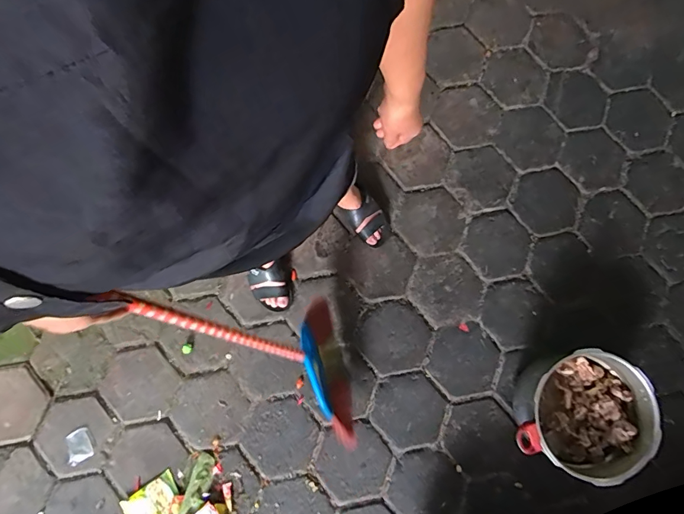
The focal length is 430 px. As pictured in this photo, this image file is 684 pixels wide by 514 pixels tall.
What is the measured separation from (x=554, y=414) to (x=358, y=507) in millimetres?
559

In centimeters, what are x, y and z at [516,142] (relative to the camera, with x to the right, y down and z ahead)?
(52.6, -34.5, 130.1)

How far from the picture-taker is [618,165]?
4.205 feet

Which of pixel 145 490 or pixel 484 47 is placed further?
pixel 484 47

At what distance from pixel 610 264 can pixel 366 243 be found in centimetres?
71.0

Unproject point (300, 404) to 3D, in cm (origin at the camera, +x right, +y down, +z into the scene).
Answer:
(-11.1, 39.9, 116.3)

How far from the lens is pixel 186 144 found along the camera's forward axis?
0.184 meters

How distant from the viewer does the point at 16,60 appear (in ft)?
0.425

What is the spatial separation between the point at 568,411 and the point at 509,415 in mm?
145

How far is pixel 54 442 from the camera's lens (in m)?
1.141

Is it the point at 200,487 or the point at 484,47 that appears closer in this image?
the point at 200,487

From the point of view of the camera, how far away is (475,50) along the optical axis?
53.84 inches

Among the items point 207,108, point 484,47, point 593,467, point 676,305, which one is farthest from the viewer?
point 484,47

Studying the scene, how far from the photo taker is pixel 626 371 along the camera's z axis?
1.027m

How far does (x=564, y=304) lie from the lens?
1215 millimetres

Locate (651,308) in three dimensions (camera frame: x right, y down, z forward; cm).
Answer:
(86.6, 14.5, 119.3)

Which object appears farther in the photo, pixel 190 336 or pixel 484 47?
pixel 484 47

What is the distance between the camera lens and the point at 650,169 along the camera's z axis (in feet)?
4.196

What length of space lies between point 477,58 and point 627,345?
955mm

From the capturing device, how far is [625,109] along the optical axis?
135.7 cm

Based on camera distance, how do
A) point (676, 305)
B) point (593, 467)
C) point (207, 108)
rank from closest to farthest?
point (207, 108) < point (593, 467) < point (676, 305)

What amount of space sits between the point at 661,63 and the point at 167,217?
1.763 meters

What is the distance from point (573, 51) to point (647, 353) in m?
0.923
